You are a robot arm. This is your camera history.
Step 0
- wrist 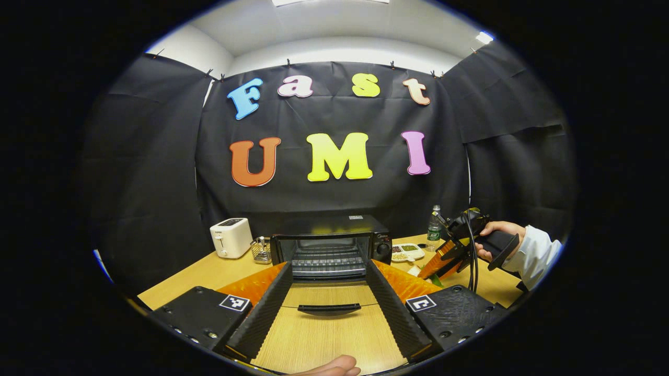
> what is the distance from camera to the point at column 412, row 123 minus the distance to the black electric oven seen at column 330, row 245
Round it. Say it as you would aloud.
Twenty-four centimetres
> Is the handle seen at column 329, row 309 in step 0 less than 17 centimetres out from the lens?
No
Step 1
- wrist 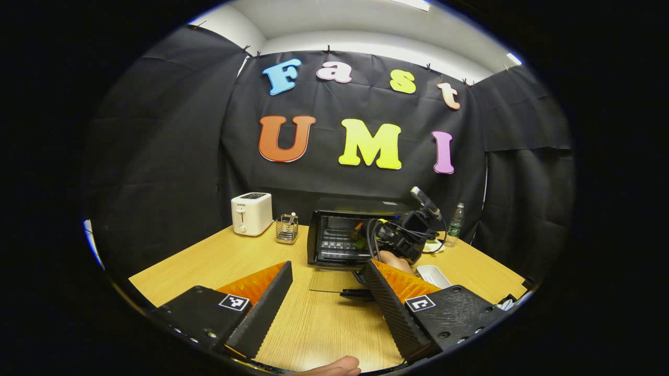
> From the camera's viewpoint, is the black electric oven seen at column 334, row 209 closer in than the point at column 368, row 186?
Yes
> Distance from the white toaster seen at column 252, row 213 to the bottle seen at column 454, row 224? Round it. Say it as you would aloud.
Eighty-four centimetres
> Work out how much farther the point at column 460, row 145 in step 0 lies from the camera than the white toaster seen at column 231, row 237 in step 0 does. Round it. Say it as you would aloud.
Thirty-one centimetres
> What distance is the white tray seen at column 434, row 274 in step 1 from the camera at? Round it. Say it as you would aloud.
Thirty-six centimetres
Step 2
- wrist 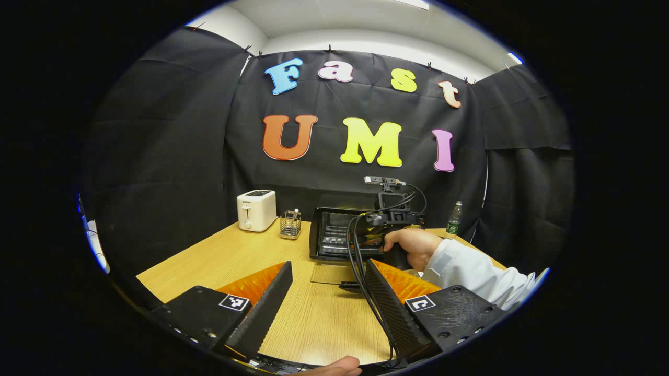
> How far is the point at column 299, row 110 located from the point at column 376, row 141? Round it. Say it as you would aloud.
Fifty-one centimetres
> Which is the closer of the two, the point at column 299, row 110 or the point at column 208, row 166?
The point at column 208, row 166
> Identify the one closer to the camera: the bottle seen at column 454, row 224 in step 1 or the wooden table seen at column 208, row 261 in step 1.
The wooden table
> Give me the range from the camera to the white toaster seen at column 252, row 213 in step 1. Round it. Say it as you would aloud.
Fifty-eight centimetres
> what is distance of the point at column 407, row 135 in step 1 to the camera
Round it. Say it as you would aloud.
Eighty-six centimetres
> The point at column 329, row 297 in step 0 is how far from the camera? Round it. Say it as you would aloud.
Thirty-nine centimetres
